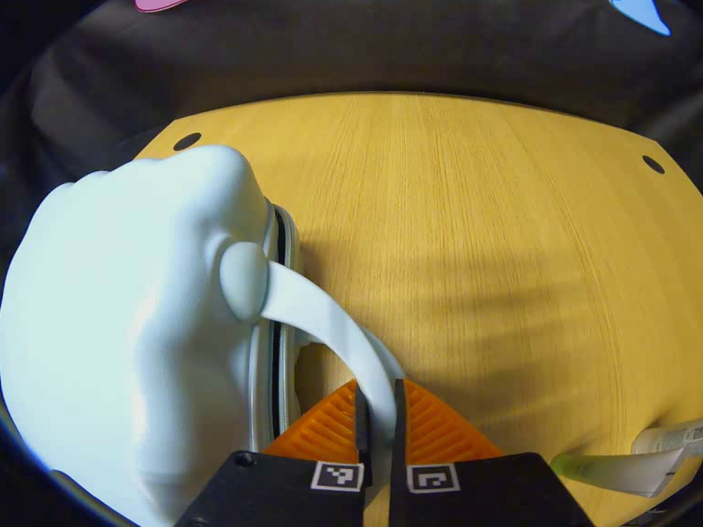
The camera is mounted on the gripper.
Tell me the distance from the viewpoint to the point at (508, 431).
16.2 centimeters
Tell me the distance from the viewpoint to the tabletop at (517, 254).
23.9 centimeters
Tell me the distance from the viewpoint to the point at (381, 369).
12.5 centimeters
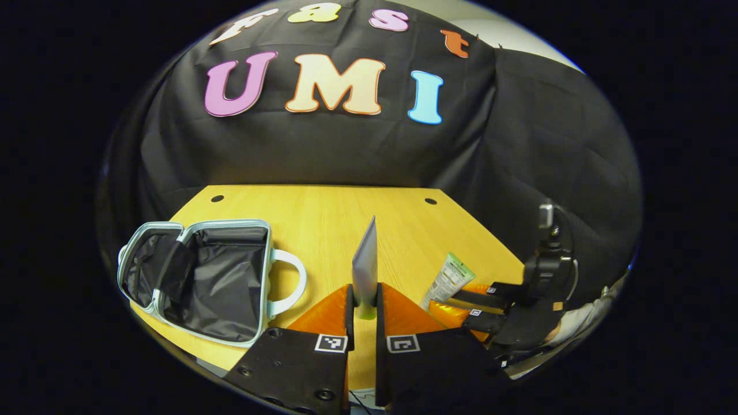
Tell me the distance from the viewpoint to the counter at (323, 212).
55.0 centimeters
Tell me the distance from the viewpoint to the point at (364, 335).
22.8 centimeters
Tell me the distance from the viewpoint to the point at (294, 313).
24.8 centimeters
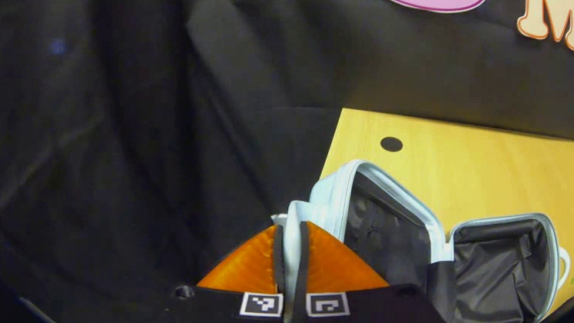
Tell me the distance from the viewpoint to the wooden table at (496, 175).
40.7 centimeters
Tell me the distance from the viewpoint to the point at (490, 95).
44.4 centimeters
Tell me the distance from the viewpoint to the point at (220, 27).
50.2 centimeters
